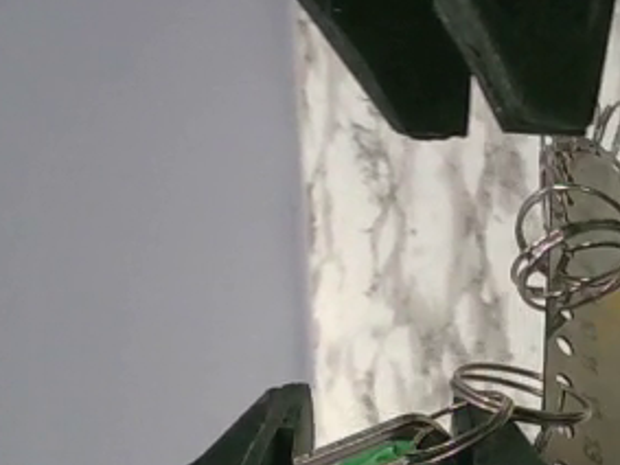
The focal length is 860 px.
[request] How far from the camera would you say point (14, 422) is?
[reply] 62.7 cm, roughly.
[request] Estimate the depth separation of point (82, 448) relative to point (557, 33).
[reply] Roughly 53.0 cm farther from the camera.
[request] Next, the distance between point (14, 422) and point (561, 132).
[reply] Looks like 57.8 cm.
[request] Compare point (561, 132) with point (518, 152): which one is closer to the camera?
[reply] Looks like point (561, 132).
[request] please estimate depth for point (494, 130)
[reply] Approximately 61.9 cm.
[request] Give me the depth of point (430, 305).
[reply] Looks like 65.6 cm.
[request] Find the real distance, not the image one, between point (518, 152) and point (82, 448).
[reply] I'd say 38.5 cm.
